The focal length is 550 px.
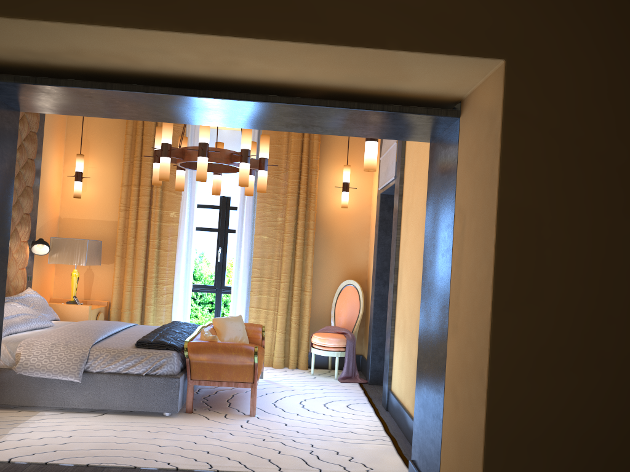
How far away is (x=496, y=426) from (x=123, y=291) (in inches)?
213

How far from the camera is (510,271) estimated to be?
2175mm

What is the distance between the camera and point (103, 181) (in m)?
6.83

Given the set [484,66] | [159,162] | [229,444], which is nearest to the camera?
[484,66]

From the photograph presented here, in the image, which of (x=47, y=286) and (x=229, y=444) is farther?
(x=47, y=286)

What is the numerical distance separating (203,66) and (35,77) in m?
0.85

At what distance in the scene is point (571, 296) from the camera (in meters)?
2.18

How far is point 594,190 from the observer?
7.22 ft

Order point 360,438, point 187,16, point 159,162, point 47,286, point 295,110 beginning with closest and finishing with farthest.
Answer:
point 187,16
point 295,110
point 360,438
point 159,162
point 47,286

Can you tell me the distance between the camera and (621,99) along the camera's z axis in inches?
87.2

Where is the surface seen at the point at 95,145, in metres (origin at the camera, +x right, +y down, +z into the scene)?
(-2.76, -1.28, 6.84)

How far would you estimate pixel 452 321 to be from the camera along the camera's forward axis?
8.71 ft

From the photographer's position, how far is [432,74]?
2.41 m

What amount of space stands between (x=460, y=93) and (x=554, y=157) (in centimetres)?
64

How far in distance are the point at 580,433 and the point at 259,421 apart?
2807 millimetres

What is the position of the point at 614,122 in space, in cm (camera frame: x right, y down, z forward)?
(122, -51, 221)

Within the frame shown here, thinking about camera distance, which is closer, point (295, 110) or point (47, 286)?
point (295, 110)

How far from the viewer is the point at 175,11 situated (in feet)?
7.00

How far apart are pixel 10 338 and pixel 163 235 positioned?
2399 millimetres

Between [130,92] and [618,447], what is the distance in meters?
2.68

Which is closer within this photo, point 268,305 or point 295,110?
point 295,110

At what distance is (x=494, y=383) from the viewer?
2161 mm

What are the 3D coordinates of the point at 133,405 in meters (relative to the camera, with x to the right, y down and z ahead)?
(-1.46, 1.27, 4.37)
